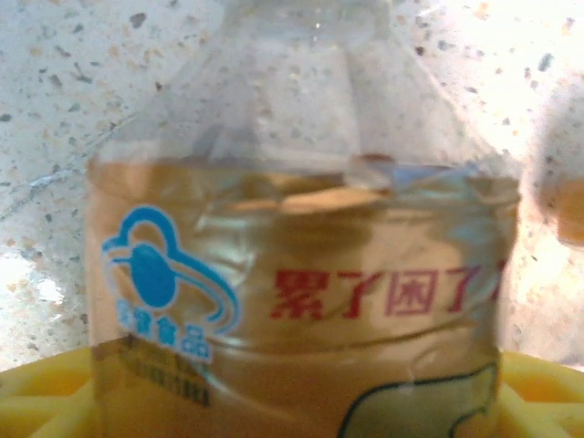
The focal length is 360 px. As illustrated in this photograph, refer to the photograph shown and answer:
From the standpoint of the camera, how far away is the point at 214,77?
0.08 meters

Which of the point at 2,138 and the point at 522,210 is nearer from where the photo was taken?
the point at 2,138

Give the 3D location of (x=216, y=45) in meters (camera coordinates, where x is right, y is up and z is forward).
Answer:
(-0.017, 0.040, 0.082)

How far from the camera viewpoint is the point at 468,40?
0.10m

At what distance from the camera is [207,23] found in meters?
0.08

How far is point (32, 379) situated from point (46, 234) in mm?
32

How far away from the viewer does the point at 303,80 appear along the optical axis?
0.290 ft

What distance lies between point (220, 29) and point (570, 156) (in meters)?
0.11

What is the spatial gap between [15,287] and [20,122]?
0.04 metres

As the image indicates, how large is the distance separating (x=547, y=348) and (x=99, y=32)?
0.562ft

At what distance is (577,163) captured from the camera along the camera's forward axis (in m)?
0.11

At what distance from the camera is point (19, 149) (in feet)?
0.25

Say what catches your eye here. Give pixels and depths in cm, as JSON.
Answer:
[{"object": "amber bottle", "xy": [301, 274], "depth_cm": 5.6}]

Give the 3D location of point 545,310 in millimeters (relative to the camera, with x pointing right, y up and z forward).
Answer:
(91, -33, 126)

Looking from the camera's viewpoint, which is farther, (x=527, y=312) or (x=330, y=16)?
(x=527, y=312)

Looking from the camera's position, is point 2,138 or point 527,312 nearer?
point 2,138

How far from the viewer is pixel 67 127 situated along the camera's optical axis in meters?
0.08

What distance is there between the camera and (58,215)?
0.08m
